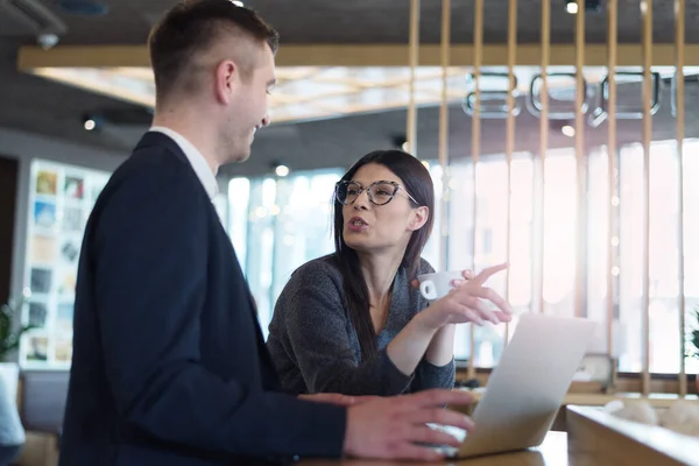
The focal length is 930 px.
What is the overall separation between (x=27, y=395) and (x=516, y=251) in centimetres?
527

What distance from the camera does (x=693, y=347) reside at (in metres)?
4.43

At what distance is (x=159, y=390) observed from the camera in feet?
3.68

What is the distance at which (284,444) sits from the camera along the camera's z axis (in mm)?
1153

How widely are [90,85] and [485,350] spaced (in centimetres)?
478

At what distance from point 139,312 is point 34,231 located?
9.17 meters

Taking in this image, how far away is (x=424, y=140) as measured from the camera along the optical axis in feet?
31.9

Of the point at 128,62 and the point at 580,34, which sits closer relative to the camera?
the point at 580,34

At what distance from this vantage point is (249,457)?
4.07 ft

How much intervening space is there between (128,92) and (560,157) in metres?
4.38

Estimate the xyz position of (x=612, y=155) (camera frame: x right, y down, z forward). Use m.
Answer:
(1.30, -0.38, 4.59)

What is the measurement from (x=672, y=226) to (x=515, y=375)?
25.8 feet

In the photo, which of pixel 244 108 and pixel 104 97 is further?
pixel 104 97

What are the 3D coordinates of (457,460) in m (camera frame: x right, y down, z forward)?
(0.16, 0.33, 1.34)

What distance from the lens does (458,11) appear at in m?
6.22

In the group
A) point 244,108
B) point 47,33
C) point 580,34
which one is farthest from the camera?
point 47,33

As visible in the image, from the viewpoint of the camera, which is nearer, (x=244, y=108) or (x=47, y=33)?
(x=244, y=108)

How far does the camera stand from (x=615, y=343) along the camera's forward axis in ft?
15.2

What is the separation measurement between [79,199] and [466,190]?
4343 mm

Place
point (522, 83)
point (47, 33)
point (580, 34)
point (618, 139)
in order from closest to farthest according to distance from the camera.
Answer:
1. point (580, 34)
2. point (47, 33)
3. point (522, 83)
4. point (618, 139)

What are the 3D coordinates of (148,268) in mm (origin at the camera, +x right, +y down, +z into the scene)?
(-250, 44, 1152)

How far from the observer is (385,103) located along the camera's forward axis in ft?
27.5

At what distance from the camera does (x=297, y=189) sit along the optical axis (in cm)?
1167
